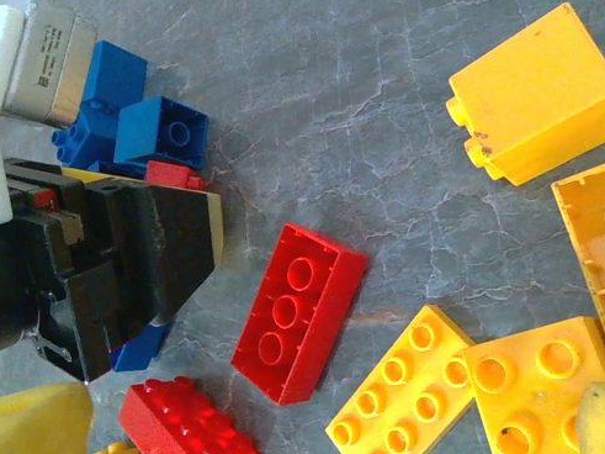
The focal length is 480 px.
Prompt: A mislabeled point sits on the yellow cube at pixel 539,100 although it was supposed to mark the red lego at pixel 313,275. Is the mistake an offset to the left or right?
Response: right

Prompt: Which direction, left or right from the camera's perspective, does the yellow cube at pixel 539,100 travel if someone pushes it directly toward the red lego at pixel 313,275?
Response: left

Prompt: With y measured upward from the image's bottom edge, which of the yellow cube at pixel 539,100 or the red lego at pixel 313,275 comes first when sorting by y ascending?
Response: the red lego

